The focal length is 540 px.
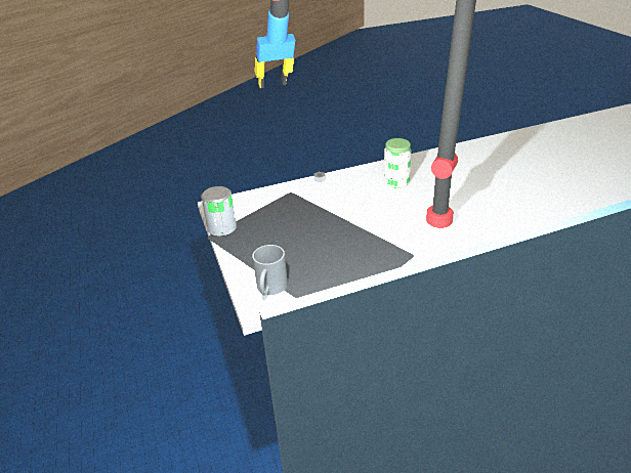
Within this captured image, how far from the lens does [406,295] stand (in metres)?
0.784

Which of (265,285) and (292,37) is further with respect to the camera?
(292,37)

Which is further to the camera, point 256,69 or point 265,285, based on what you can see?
point 256,69

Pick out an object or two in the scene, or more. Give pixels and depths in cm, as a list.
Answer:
- jar (396, 163): 147.5 cm
- can (218, 211): 133.3 cm
- mug (269, 272): 115.6 cm

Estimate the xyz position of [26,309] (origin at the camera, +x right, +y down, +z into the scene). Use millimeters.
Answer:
(-1277, 321, 2432)

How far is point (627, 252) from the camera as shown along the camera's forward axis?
3.067 feet

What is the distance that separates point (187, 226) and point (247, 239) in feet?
5.266

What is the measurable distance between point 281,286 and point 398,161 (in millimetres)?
522

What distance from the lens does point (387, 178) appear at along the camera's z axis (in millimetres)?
1520

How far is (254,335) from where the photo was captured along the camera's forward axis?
87.96 inches

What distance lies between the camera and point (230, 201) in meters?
1.346

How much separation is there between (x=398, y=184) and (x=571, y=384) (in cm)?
67.0

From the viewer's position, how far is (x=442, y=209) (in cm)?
134.1

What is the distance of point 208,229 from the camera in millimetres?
1386

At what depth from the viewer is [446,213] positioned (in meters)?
1.353

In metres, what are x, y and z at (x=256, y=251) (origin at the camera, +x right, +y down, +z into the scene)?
(-0.129, 0.032, 1.186)

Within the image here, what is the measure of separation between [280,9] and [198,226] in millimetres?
1864
